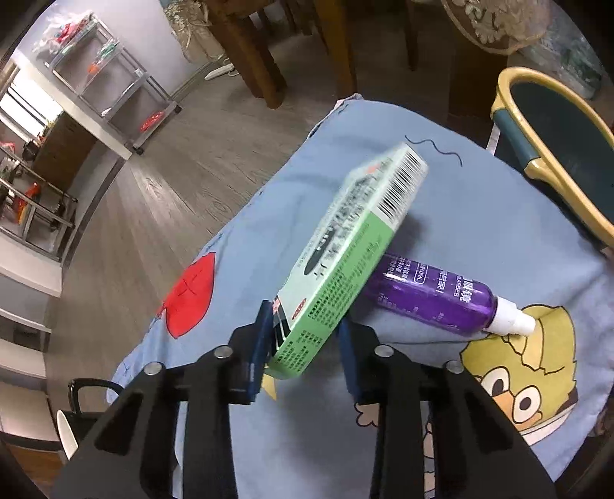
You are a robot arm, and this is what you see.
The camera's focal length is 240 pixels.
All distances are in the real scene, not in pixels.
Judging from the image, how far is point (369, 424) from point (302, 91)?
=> 84.5 centimeters
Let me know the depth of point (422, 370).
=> 6.8 centimeters
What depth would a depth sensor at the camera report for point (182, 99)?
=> 105.7 centimeters
